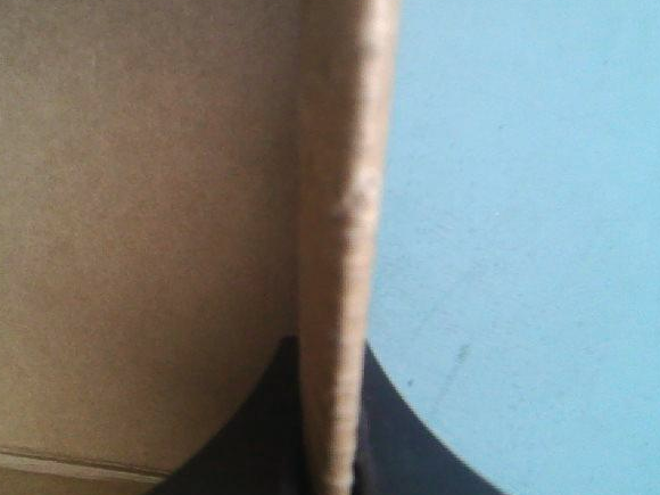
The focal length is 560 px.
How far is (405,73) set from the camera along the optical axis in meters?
0.356

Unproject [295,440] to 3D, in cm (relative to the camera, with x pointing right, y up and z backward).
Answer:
(-0.5, -2.8, -8.1)

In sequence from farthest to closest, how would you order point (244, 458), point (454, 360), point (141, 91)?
point (454, 360)
point (141, 91)
point (244, 458)

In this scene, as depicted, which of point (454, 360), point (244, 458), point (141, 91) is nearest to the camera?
point (244, 458)

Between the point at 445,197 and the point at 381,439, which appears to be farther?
the point at 445,197

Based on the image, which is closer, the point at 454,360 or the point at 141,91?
the point at 141,91

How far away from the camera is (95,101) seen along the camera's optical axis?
5.86 inches

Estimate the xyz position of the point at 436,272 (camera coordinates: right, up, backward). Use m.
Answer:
(0.066, -0.015, -0.351)

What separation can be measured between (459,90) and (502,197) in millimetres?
74

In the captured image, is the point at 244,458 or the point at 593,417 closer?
the point at 244,458

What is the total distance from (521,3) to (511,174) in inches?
4.50

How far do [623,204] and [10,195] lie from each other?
35.5cm

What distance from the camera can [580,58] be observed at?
0.375 meters

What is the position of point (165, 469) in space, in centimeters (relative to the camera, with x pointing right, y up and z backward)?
(-5.2, -7.0, -18.0)

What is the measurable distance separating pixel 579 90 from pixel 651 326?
0.159m

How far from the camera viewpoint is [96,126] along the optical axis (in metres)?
0.151

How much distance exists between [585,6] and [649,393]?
25.6cm

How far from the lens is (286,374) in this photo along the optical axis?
0.328 ft

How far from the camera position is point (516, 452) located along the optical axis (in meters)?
0.351

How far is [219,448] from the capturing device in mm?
79

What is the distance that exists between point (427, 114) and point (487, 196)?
6.5 centimetres

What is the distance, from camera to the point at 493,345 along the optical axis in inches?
13.92

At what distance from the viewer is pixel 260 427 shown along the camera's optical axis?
0.274 ft
